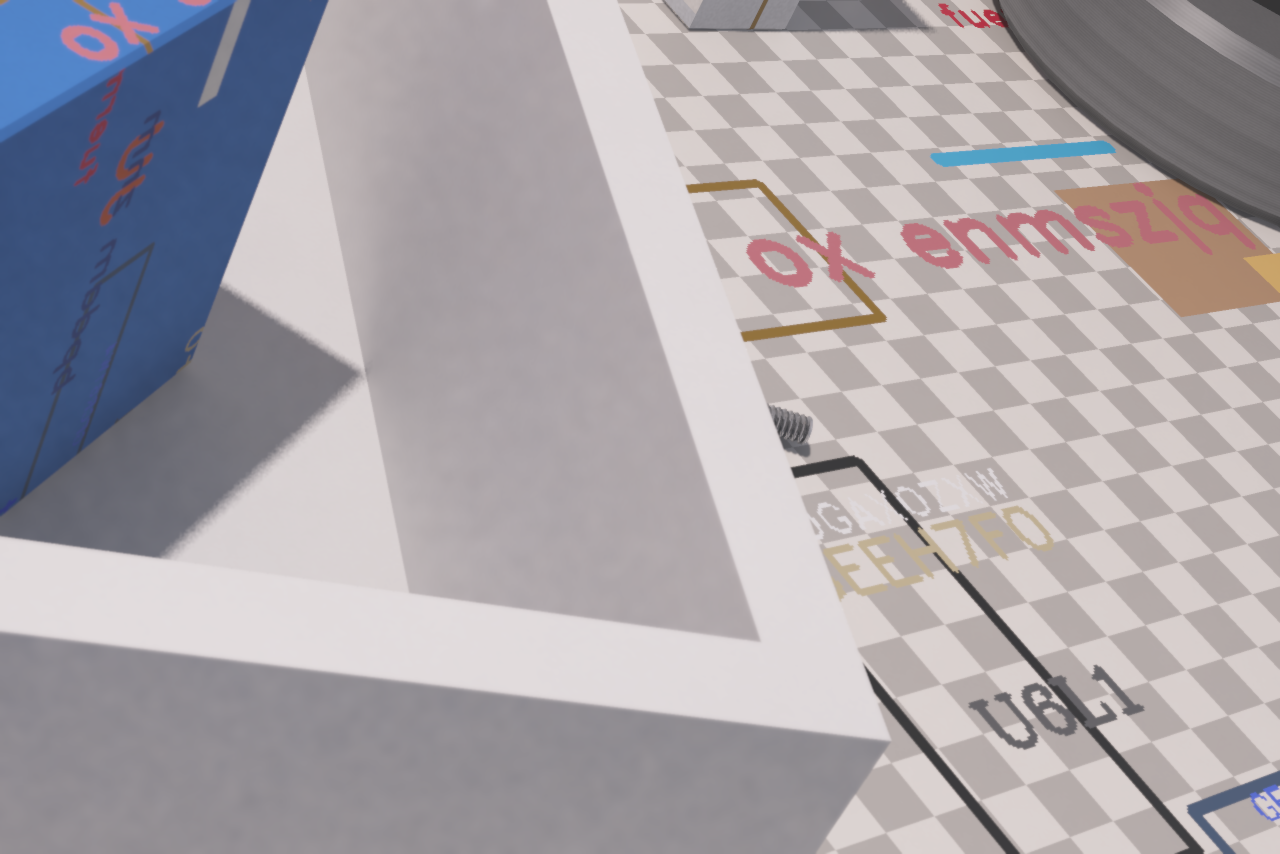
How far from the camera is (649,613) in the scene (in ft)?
0.89

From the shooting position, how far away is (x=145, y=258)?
1.030 ft

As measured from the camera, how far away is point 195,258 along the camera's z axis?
33.3 cm

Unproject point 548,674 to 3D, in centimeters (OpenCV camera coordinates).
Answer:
(-0.8, 2.3, 22.9)

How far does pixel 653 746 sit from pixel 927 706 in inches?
5.68

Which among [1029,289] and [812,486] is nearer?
[812,486]

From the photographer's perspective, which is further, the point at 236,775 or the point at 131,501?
the point at 131,501

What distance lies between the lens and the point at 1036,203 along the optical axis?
511mm

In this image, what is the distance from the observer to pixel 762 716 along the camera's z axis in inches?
9.33

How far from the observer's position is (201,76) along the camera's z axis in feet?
0.97

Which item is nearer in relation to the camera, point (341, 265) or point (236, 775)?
point (236, 775)

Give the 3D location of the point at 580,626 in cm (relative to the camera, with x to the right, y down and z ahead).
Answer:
(-0.6, 1.9, 23.6)

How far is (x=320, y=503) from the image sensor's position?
34.7cm

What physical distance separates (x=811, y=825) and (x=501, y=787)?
34 millimetres

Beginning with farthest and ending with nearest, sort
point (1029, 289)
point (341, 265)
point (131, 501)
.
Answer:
1. point (1029, 289)
2. point (341, 265)
3. point (131, 501)

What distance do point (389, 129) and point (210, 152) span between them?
0.234ft

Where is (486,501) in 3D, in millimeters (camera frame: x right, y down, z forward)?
(-20, 10, 320)

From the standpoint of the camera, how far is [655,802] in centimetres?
24.1

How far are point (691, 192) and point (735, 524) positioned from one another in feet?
0.68

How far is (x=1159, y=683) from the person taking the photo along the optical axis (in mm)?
401

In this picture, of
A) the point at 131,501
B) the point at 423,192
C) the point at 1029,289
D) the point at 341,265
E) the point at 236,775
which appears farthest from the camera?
the point at 1029,289

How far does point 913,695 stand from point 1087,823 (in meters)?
0.03
